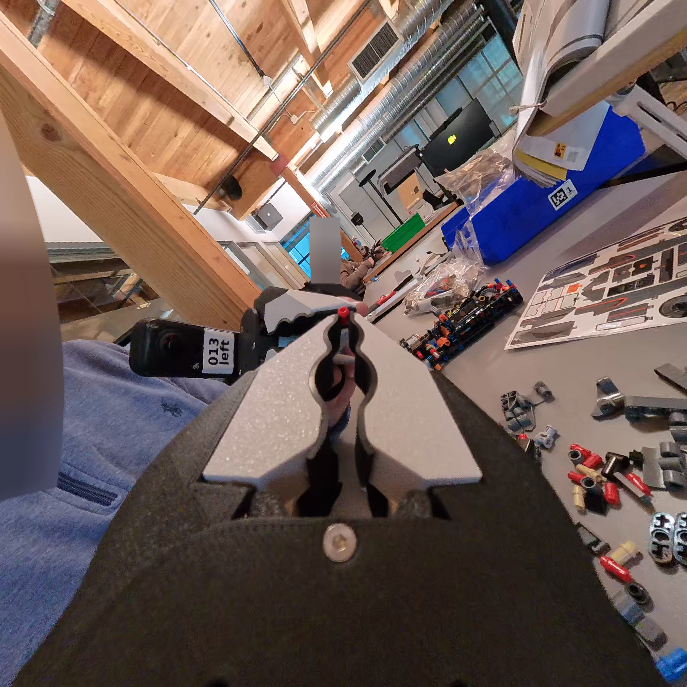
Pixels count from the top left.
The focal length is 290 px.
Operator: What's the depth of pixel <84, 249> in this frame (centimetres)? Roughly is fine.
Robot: 230
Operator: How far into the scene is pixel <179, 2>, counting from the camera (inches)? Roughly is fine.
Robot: 93
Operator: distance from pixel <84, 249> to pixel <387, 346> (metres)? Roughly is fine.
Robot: 3.11
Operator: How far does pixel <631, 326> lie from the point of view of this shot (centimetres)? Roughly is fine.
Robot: 23
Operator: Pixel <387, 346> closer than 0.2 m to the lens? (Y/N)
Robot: Y
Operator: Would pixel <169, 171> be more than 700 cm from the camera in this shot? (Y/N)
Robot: N
